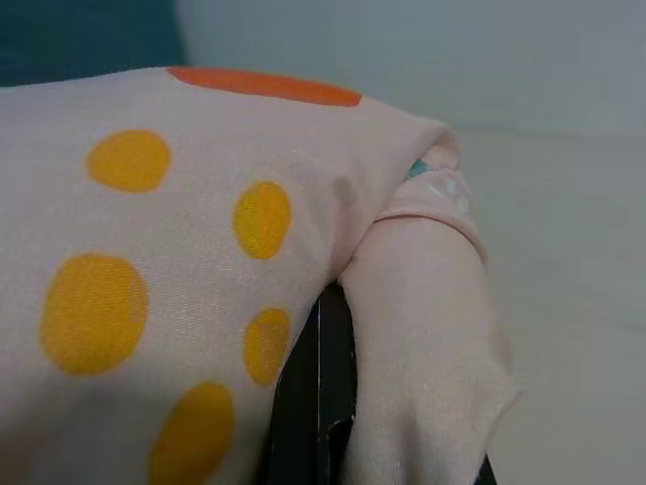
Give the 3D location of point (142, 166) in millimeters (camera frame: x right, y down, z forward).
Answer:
(-28, -11, 64)

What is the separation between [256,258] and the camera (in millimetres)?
66

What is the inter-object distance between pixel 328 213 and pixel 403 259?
0.063ft

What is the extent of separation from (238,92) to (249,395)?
0.061 meters

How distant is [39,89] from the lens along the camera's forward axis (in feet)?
0.256

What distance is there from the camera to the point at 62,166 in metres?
0.062

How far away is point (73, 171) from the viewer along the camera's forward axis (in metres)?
0.061

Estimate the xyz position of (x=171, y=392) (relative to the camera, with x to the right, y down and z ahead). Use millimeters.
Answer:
(-22, 22, 57)

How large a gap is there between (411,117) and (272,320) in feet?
0.263

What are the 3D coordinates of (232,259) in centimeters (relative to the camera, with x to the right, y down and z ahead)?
(-1.4, 0.3, 6.4)

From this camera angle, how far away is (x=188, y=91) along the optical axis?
0.080 metres

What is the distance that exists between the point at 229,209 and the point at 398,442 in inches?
1.73

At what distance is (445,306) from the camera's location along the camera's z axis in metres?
0.078

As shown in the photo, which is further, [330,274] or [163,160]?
[330,274]

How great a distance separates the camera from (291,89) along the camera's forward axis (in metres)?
0.099

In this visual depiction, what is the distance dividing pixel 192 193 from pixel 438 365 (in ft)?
0.161

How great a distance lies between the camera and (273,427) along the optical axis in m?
0.063

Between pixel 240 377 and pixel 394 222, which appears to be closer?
pixel 240 377

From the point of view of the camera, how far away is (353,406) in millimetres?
65

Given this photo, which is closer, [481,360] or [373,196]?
[481,360]
